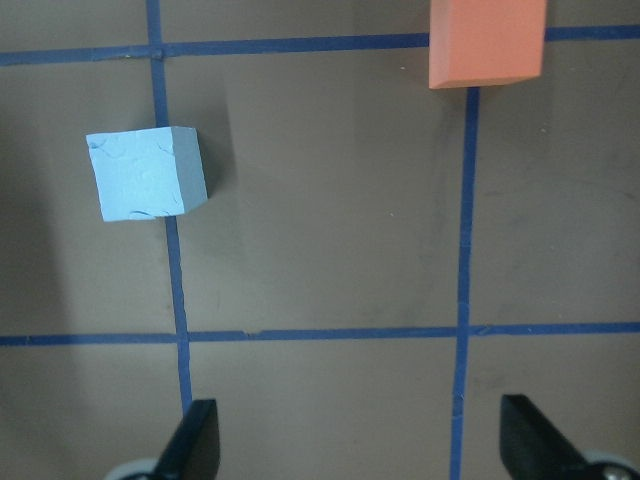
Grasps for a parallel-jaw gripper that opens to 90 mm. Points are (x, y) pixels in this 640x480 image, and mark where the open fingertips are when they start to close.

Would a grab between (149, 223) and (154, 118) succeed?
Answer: Yes

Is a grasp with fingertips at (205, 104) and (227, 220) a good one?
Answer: No

